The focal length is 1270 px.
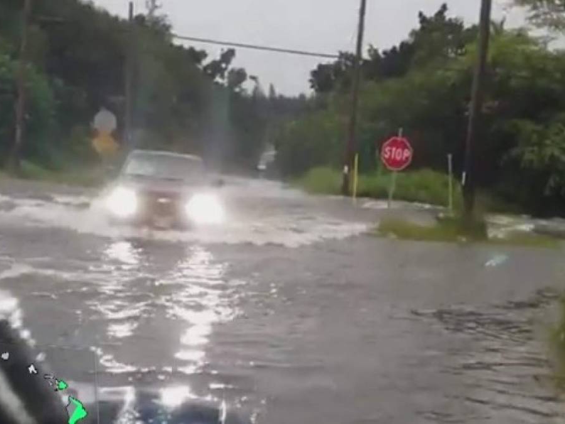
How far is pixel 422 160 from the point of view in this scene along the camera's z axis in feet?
112

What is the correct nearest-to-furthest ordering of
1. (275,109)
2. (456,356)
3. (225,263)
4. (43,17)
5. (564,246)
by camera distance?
(456,356) → (225,263) → (564,246) → (43,17) → (275,109)

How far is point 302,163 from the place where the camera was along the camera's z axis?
137ft

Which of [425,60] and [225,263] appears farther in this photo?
[425,60]

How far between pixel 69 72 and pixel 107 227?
1216 cm

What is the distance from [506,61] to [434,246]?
1732 centimetres

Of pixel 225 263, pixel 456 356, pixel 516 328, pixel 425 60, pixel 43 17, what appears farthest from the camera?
pixel 425 60

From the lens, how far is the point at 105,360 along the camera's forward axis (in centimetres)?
654

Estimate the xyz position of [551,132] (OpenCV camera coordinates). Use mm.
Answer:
(6475, -1919, 30414)

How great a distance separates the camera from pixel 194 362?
6761 millimetres

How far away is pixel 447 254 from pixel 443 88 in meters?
20.0

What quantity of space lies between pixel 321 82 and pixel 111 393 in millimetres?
42841

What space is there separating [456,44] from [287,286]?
31.7 m

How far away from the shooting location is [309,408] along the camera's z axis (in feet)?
19.1

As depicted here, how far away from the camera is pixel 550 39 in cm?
3374

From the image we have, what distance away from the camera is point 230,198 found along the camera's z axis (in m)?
22.3

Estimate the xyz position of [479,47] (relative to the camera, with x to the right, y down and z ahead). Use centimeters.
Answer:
(308, -257, 1975)

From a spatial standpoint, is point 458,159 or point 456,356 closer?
point 456,356

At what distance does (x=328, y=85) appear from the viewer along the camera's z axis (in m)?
45.9

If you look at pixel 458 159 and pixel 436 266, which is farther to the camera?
pixel 458 159

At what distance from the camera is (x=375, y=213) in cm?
2344

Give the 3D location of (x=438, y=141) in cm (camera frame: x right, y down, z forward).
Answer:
(427, -192, 3460)

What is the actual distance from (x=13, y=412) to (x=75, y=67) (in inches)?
961
